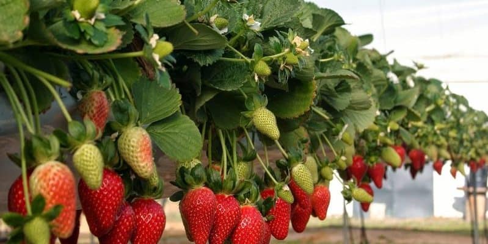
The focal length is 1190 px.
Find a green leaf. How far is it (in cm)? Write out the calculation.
Position in the image: (84, 43)
Edge pixels: (54, 38), (120, 44)
Span in the image = √((120 − 54)² + (44 − 38)²) = 66 px
Real span ≈ 3.9 cm
Distance from the camera = focal length × real span / span in the image = 1190 × 3.9 / 66 = 70.3 cm
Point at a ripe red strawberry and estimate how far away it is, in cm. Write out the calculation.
Position in the image: (56, 194)
Edge pixels: (46, 162), (69, 235)
Span in the image = √((69 − 46)² + (235 − 162)²) = 77 px
Real span ≈ 4.4 cm
Distance from the camera = focal length × real span / span in the image = 1190 × 4.4 / 77 = 68.0 cm
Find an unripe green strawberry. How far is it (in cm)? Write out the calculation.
Position in the image: (137, 151)
Edge pixels: (129, 129), (148, 178)
Span in the image = √((148 − 129)² + (178 − 129)²) = 53 px
Real span ≈ 3.4 cm
Distance from the camera = focal length × real span / span in the image = 1190 × 3.4 / 53 = 76.3 cm
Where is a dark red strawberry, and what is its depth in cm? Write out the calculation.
Position in the image: (102, 202)
Edge pixels: (94, 235), (110, 169)
Span in the image = √((110 − 94)² + (235 − 169)²) = 68 px
Real span ≈ 4.4 cm
Distance from the camera = focal length × real span / span in the image = 1190 × 4.4 / 68 = 77.0 cm
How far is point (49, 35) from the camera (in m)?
0.690
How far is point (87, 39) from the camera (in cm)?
70.3
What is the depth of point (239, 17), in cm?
99.6
